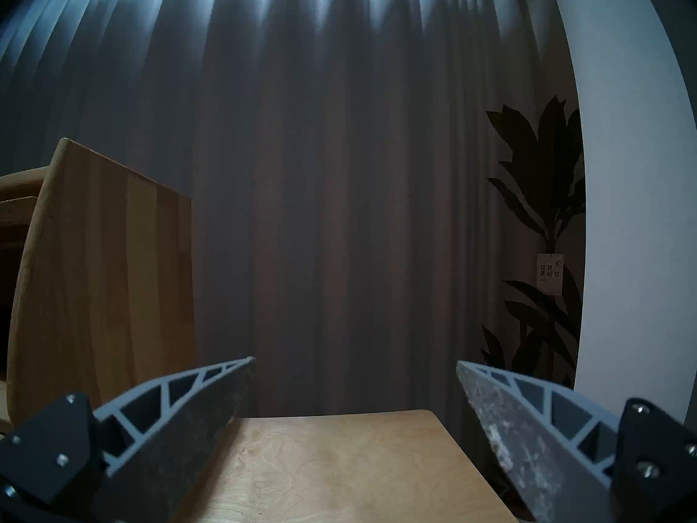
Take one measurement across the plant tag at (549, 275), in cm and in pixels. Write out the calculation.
Actual size ~ 12.3 cm
Edges: (549, 295), (550, 254)
Apparent size = sqrt((550 - 549)**2 + (295 - 254)**2) = 41 px
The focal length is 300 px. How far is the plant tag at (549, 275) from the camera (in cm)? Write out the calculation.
Distance from the camera = focal length * actual size / apparent size = 300 * 12.3 / 41 = 90.0 cm
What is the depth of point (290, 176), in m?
1.013
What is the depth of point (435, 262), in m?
1.080
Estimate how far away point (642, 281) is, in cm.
34.7
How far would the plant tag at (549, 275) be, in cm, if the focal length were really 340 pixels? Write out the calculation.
Distance from the camera = focal length * actual size / apparent size = 340 * 12.3 / 41 = 102.0 cm
